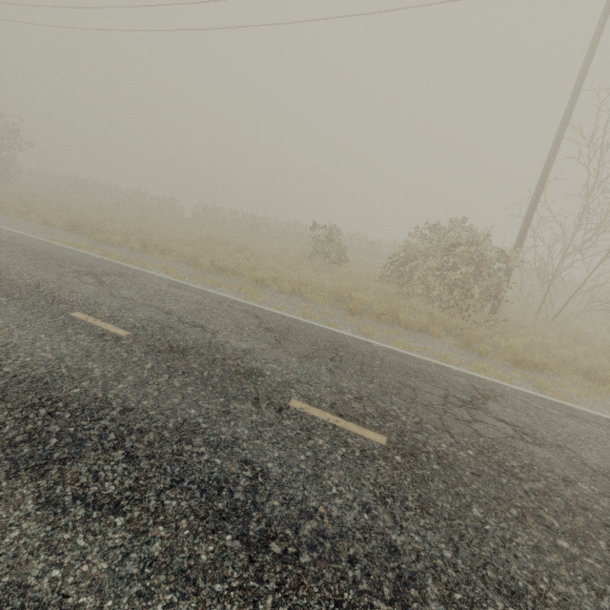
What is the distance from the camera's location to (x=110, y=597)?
2.32 m

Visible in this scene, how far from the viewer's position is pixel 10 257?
8.80 m

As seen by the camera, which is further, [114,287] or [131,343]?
[114,287]

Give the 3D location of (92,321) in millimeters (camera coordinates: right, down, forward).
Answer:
(-4232, 333, 6086)

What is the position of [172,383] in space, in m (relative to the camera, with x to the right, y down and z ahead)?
(-2.04, 1.21, 4.71)

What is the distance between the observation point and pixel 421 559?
291cm

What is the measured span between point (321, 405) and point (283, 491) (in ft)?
5.34

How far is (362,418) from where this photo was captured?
4.68 m

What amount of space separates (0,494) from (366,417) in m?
4.24

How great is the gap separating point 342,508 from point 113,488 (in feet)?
7.74

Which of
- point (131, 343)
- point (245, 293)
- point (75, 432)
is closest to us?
point (75, 432)

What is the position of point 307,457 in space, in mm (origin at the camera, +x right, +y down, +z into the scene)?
(30, 1907, 3803)

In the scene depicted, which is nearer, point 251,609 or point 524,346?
point 251,609

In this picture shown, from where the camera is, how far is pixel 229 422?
4.14 meters

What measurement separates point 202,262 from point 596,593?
39.3ft

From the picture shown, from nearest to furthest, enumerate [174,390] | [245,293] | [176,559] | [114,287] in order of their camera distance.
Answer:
[176,559] < [174,390] < [114,287] < [245,293]

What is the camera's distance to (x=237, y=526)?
115 inches

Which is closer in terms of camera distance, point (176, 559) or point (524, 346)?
point (176, 559)

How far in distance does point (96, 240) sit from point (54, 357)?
1046 centimetres

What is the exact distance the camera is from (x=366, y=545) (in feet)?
9.65

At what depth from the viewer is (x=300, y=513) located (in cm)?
313

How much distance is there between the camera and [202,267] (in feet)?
38.9
